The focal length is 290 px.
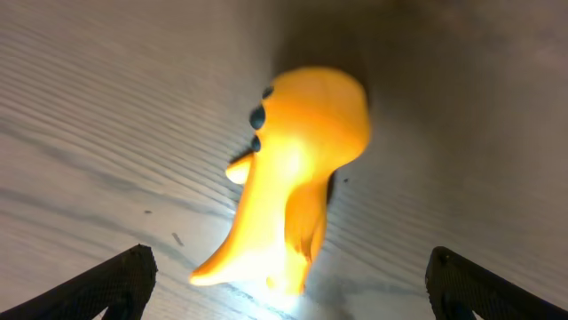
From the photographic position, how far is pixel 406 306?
232 mm

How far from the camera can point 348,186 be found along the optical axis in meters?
0.215

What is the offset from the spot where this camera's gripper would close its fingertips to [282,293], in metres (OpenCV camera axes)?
(-0.002, 0.050, 0.086)

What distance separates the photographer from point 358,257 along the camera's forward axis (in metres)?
0.227

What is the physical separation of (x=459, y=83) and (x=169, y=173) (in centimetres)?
22.1

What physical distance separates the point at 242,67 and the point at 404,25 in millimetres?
112

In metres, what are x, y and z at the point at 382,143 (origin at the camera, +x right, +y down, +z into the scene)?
(0.068, -0.012, 0.205)

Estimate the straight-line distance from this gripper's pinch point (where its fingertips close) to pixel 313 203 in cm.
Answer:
6.2

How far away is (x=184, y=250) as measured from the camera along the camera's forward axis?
0.244 meters

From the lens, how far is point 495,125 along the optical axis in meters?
0.194

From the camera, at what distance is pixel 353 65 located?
19.6 cm

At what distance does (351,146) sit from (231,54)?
0.111 m

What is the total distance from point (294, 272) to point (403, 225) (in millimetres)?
97

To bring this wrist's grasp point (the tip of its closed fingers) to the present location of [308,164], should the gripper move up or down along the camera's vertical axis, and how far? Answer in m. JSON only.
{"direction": "up", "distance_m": 0.031}

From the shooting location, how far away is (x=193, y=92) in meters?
0.213

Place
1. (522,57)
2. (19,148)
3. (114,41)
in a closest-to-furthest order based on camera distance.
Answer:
(522,57), (114,41), (19,148)

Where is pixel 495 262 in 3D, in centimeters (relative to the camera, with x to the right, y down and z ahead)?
(15.8, 7.7, 21.5)

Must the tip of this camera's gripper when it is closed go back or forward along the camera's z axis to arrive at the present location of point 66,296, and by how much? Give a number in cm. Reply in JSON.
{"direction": "back", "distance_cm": 3.1}

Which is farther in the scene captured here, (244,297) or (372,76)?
(244,297)

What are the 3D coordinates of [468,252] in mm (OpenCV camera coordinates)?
(137, 70, 216)

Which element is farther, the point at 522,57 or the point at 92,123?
the point at 92,123

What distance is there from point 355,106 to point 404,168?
0.079 m

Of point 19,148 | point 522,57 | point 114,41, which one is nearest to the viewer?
point 522,57

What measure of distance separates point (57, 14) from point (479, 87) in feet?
1.002

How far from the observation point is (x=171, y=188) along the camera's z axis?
0.232 meters

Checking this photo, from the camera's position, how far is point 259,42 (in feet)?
0.655
